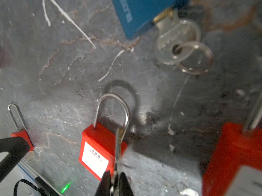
<question>how much further forward from fingertips to the red padlock at [98, 150]
Reply in plain English.</question>
<answer>Around 16 mm to go.</answer>
<question>Tell me the horizontal and vertical moves to align the end effector with the thin key at [118, 145]. Reply in plain English.</question>
<answer>Translate 4 mm right and 19 mm up.</answer>
<question>The red padlock at [98, 150] right of the gripper? (Y/N)</question>
<answer>N</answer>
<question>What's the approach distance from the fingertips to the thin key at [118, 145]? Reply in plain English.</question>
<answer>Around 11 mm forward.</answer>
